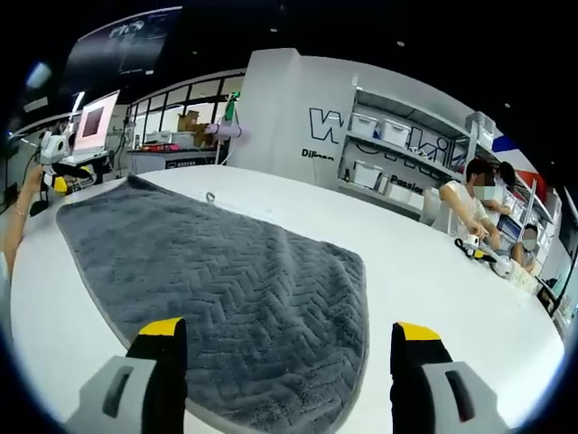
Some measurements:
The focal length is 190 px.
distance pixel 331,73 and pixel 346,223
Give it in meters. 2.67m.
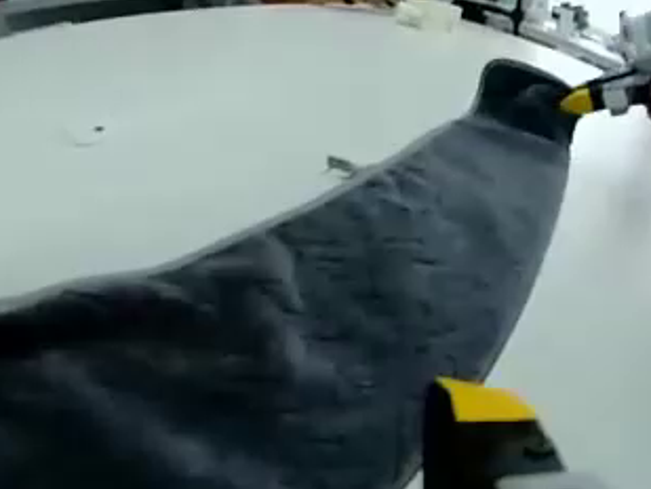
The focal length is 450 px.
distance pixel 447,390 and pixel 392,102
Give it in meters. 0.51m.
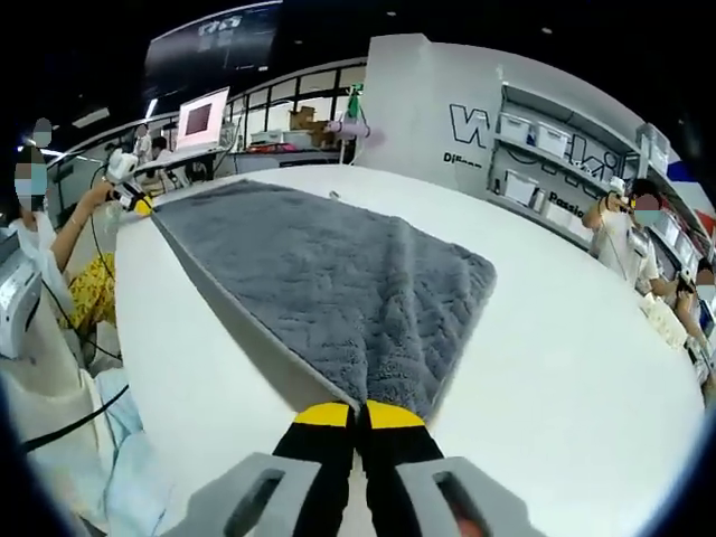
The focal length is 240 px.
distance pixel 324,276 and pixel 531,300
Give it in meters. 0.27m.
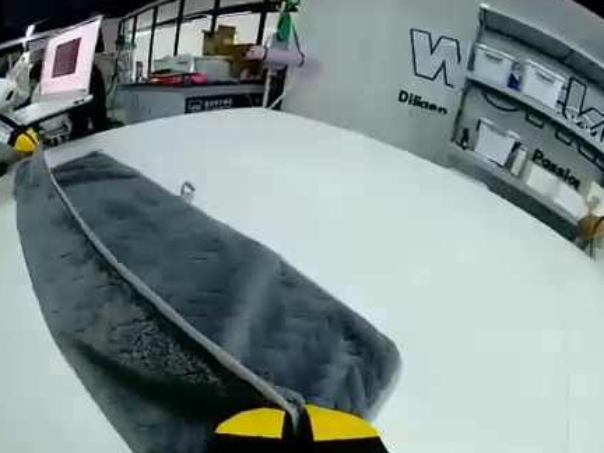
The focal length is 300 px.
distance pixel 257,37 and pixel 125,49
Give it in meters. 1.92m.
